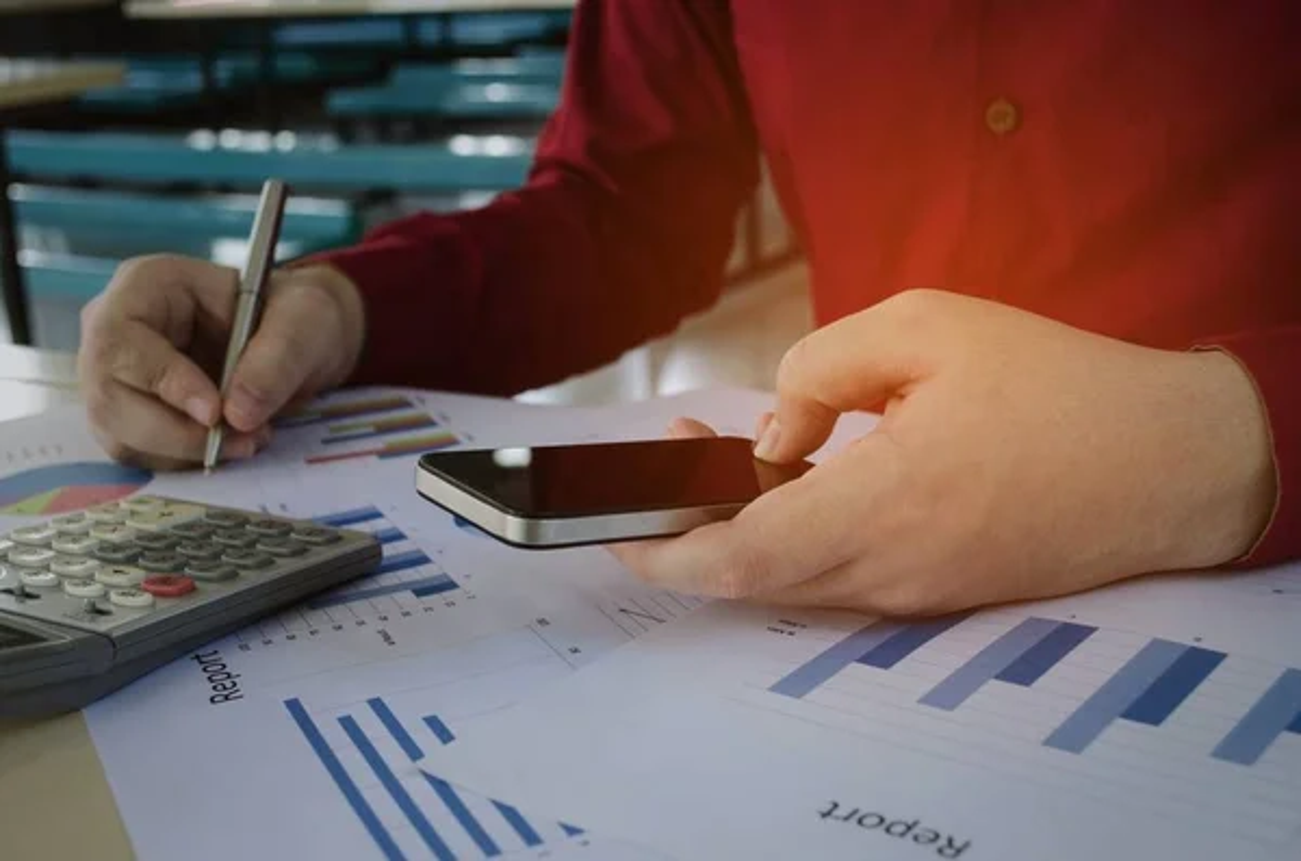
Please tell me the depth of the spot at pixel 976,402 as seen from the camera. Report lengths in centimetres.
52.8 cm.
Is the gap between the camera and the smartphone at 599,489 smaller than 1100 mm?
Yes.
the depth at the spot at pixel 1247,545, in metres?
0.550 m.
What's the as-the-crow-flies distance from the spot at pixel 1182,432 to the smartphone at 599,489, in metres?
0.142 m.
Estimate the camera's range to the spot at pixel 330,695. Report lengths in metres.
0.510 m.
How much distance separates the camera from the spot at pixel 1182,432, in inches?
21.1 in.
